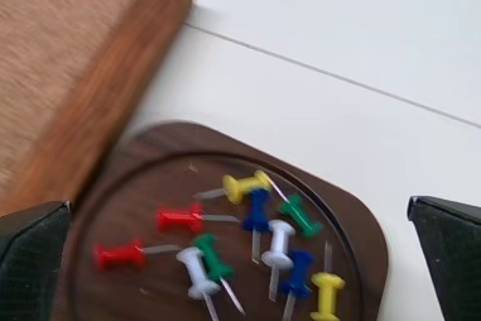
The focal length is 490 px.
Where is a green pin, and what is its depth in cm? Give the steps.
Pixel: (292, 207)
Edge pixels: (285, 200), (317, 232)
Apparent size = √((317 − 285)² + (232 − 200)²) = 45 px
Real size ≈ 1.4 cm
Distance from the camera = focal length × real size / apparent size = 490 × 1.4 / 45 = 15.2 cm
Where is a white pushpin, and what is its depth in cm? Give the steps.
Pixel: (275, 258)
Edge pixels: (274, 300), (280, 221)
Apparent size = √((280 − 274)² + (300 − 221)²) = 79 px
Real size ≈ 2.5 cm
Distance from the camera = focal length × real size / apparent size = 490 × 2.5 / 79 = 15.5 cm
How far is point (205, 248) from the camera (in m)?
0.147
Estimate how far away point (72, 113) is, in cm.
15.9
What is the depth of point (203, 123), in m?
0.180
